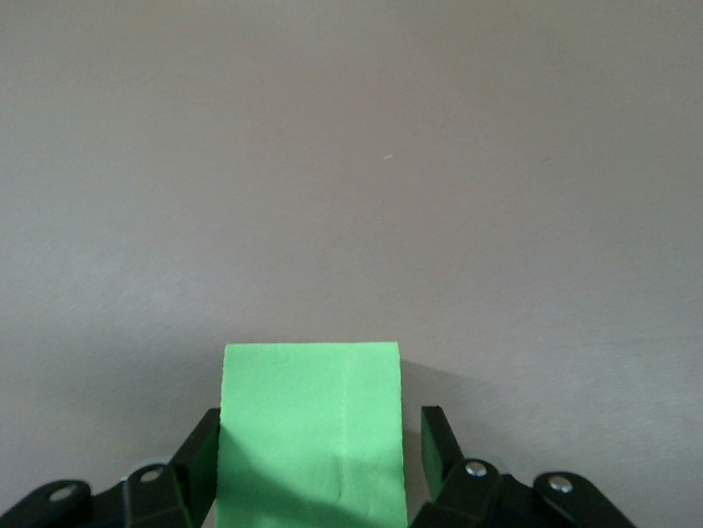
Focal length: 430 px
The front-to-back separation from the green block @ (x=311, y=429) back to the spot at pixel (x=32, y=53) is 5 inches.
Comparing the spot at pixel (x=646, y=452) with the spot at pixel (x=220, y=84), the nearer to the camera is the spot at pixel (x=646, y=452).
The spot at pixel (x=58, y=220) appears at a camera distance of 9 inches.
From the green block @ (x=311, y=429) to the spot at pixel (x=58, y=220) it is 8 inches.
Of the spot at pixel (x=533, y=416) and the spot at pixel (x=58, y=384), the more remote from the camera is the spot at pixel (x=58, y=384).
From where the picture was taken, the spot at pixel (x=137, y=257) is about 9 inches away.
